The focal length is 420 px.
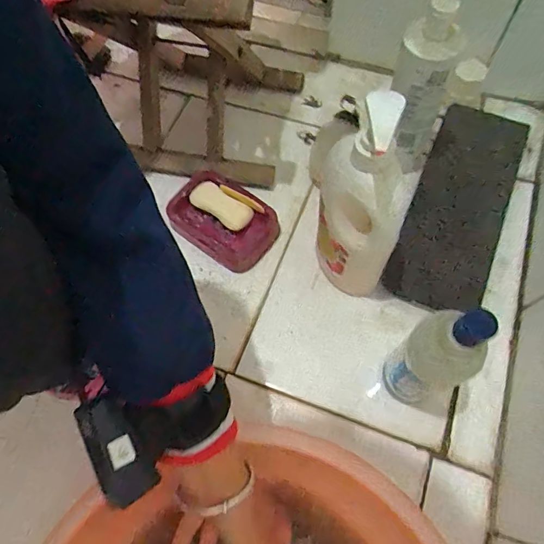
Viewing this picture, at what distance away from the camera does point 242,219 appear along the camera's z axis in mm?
570

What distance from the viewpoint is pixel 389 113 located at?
31.4cm

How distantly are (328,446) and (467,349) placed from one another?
0.142 m

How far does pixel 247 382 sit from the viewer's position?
0.509 m

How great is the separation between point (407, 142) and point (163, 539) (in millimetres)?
535

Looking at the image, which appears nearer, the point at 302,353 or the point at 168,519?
the point at 168,519

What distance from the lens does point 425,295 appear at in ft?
1.725

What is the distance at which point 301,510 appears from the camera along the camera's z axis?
416 millimetres

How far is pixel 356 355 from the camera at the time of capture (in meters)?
0.521

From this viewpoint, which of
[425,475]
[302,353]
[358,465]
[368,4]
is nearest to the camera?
[358,465]

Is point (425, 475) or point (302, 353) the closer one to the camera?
point (425, 475)

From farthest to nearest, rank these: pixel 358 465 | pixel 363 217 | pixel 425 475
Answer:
pixel 425 475 > pixel 363 217 > pixel 358 465

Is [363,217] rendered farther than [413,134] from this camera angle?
No

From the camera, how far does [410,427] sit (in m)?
0.476

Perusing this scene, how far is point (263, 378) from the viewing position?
1.676 feet

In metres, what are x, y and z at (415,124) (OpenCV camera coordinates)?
(0.180, -0.184, 0.528)

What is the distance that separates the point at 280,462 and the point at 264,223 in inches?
11.54

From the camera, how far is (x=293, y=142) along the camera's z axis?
65.6cm

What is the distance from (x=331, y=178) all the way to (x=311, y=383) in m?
0.243

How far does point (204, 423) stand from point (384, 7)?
81.3cm

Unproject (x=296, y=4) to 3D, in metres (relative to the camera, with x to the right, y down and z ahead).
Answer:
(0.045, -0.501, 0.792)

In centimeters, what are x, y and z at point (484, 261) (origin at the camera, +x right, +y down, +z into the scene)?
(26.3, -1.2, 52.4)

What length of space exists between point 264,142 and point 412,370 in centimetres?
42.9
